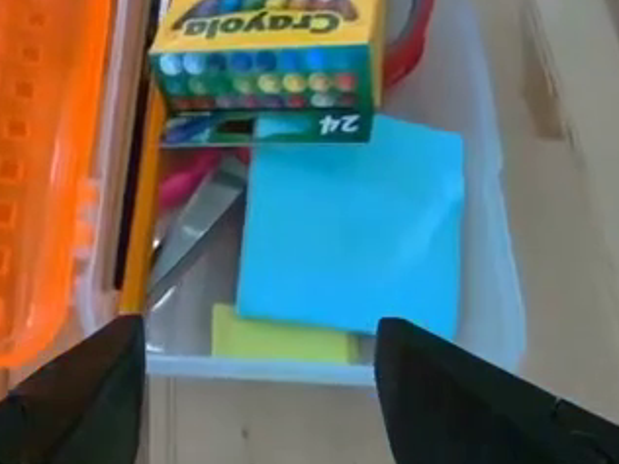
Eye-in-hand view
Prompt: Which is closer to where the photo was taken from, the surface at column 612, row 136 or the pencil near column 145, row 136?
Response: It's the pencil near column 145, row 136.

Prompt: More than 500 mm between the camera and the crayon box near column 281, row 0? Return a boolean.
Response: False

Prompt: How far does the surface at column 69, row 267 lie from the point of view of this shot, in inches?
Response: 8.1 in.

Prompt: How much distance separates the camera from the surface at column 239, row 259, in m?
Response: I'd estimate 0.222 m.

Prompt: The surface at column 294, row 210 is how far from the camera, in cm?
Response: Somewhere near 21.4 cm.

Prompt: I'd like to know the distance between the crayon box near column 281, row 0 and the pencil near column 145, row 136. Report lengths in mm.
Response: That's roughly 64 mm.

